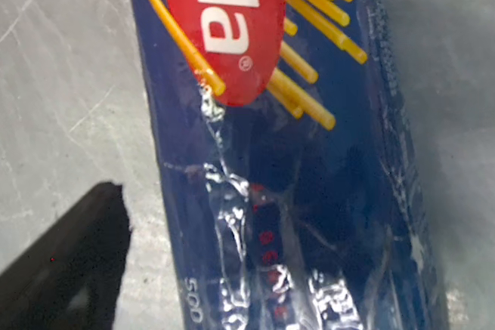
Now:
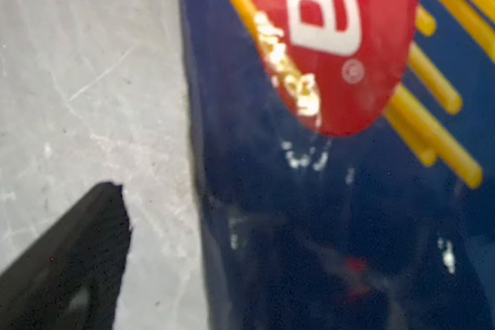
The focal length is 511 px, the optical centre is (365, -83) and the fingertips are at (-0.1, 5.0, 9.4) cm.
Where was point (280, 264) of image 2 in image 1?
[210, 197]
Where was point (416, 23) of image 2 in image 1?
[284, 28]
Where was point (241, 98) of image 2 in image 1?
[178, 92]
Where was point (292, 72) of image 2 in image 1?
[207, 69]
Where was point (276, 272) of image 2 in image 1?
[208, 203]
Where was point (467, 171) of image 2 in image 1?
[324, 118]
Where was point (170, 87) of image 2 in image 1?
[141, 109]
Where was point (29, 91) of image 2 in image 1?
[39, 129]
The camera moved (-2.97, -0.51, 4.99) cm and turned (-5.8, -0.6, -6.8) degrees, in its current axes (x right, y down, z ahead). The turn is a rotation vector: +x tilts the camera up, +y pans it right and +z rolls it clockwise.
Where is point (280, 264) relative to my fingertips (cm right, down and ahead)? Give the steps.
Same point in image 1: (210, 197)
Lens distortion: small
With the camera's turn undone = (210, 197) rotated by (5.8, 0.6, 6.8) degrees = (195, 114)
Disparity in y = 114 - 264 = -150 px
Pixels from centre = 114 - (-83) = 197 px
Depth = (focal length × move down - pixels from centre × move ahead) / disparity = (511 × (-0.51) - 197 × 4.99) / (-150) = (-260.61 - 983.03) / (-150) = -1243.64 / (-150) = 8.3 cm
Right of the camera ≈ -1.4 cm
Down from the camera ≈ 5.3 cm
Offset = (right, down, depth) - fingertips = (-1.4, 5.3, 8.3) - (-0.1, 5.0, 9.4) = (-1.3, 0.3, -1.1) cm
Between the fingers? yes
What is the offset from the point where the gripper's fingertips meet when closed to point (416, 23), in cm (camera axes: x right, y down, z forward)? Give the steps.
Same point in image 1: (284, 28)
Lens distortion: small
With the camera's turn undone = (284, 28) rotated by (5.8, 0.6, 6.8) degrees = (281, -35)
Disparity in x = 281 - 416 = -135 px
Pixels from centre = 281 - 365 = -84 px
Depth = (focal length × move right - pixels from centre × move ahead) / disparity = (511 × (-2.97) - (-84) × 4.99) / (-135) = (-1517.67 - (-419.16)) / (-135) = -1098.51 / (-135) = 8.1 cm
Right of the camera = (x - centre x) × depth / focal length = (416 - 365) × 8.1 / 511 = 0.8 cm
Down from the camera = (y - centre y) × depth / focal length = (23 - (-83)) × 8.1 / 511 = 1.7 cm
Offset = (right, down, depth) - fingertips = (0.8, 1.7, 8.1) - (-0.1, 5.0, 9.4) = (0.9, -3.3, -1.3) cm
Between the fingers? no
